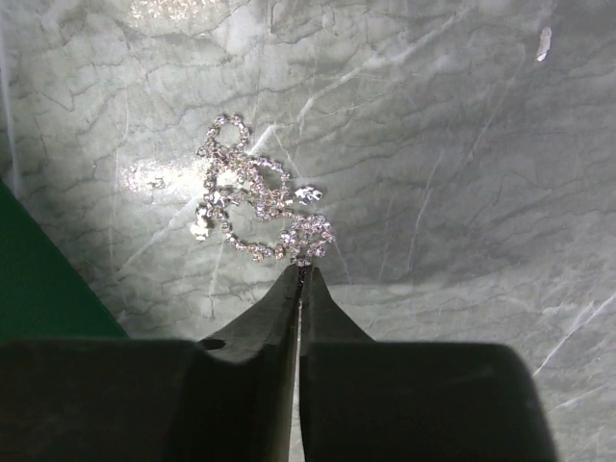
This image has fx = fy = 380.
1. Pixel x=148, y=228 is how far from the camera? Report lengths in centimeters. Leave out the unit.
14.2
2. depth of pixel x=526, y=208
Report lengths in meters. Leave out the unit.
0.135
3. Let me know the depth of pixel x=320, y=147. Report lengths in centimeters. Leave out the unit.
12.5
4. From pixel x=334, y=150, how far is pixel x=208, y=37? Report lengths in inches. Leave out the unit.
2.0
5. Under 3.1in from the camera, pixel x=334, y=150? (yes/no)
No
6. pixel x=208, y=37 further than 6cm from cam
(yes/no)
Yes
